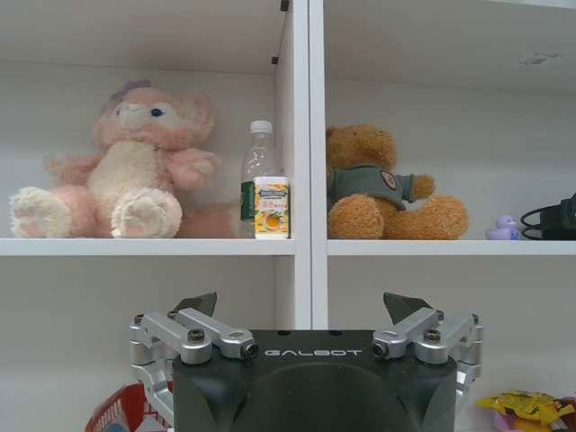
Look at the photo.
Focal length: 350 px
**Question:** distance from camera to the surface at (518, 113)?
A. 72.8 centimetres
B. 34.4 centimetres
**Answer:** A.

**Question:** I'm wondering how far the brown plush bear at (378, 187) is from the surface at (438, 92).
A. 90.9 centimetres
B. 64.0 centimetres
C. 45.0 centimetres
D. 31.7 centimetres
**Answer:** D.

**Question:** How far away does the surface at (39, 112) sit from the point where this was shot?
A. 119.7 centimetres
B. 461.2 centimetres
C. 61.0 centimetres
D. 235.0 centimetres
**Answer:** C.

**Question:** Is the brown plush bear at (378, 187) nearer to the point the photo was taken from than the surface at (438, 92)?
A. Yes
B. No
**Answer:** A.

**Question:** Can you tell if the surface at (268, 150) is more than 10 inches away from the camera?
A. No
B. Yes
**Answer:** B.

